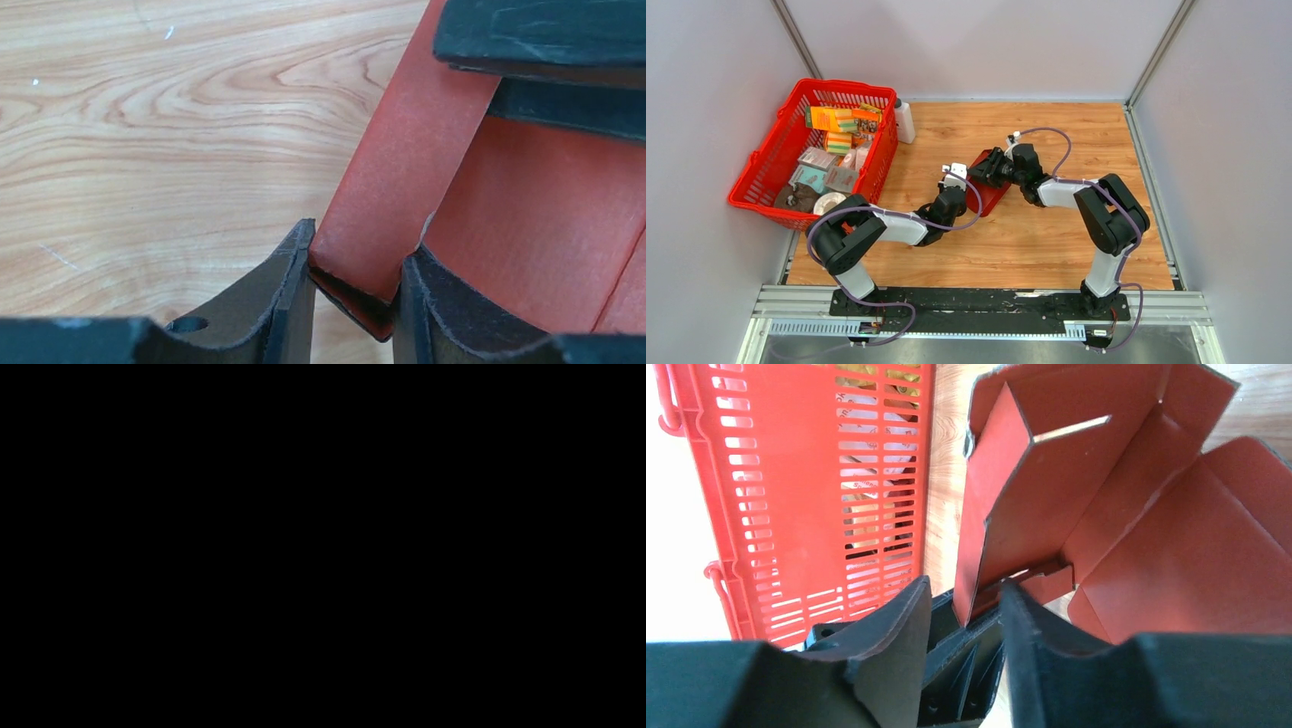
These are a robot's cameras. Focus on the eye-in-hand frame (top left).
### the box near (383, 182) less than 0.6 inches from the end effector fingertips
no

